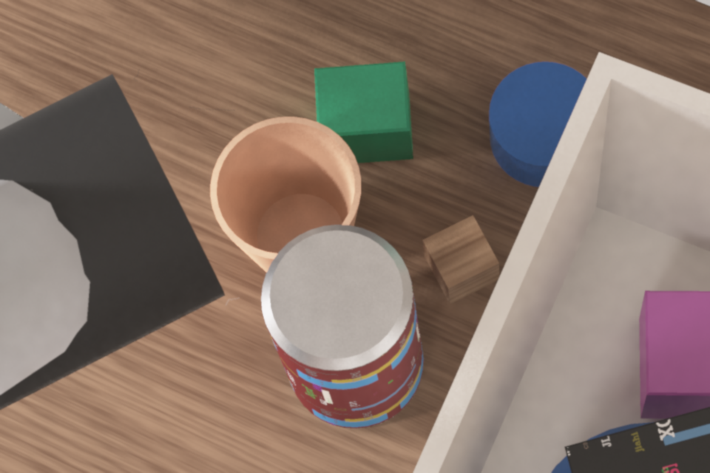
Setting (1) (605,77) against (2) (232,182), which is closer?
(1) (605,77)

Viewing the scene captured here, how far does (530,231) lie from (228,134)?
25.2cm

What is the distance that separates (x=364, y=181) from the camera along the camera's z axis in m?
1.047

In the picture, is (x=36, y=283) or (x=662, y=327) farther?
(x=662, y=327)

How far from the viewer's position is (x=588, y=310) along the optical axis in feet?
3.331

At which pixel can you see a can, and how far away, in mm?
[345, 324], 898 mm

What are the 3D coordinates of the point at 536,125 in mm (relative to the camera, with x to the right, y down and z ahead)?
(88, -54, 1016)

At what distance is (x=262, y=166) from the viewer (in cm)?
100.8

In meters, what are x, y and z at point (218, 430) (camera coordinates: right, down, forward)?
(-0.066, 0.094, 1.013)

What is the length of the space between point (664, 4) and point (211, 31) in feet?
0.764

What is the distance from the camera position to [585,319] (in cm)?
101.4

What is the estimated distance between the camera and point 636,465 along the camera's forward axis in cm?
88.8

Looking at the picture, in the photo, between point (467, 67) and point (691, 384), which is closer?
point (691, 384)

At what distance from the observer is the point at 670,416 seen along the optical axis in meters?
0.990

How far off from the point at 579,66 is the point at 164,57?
213 millimetres

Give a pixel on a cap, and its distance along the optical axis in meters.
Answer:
[532, 117], 1.018 meters

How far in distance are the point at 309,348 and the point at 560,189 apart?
0.425 ft

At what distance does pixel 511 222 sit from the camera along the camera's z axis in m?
1.035

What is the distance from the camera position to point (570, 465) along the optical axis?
2.935ft
